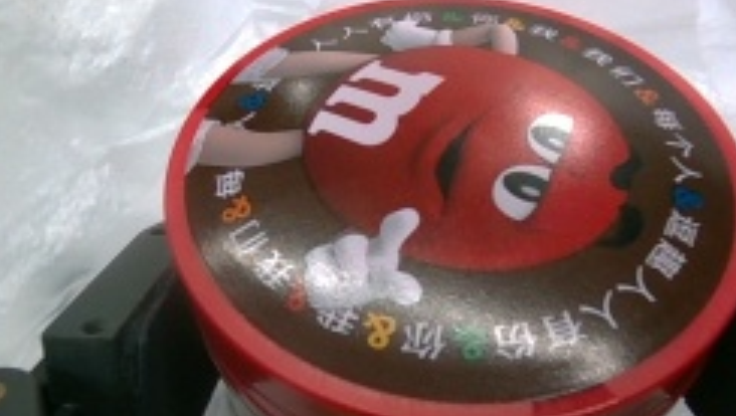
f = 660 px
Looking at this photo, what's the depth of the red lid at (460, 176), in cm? 7.4 centimeters or so.
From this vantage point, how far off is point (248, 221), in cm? The camera is 7.1 centimeters from point (248, 221).
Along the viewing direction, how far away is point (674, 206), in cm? 7.1 centimeters or so.
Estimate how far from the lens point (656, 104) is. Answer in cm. Around 8.3 centimeters.
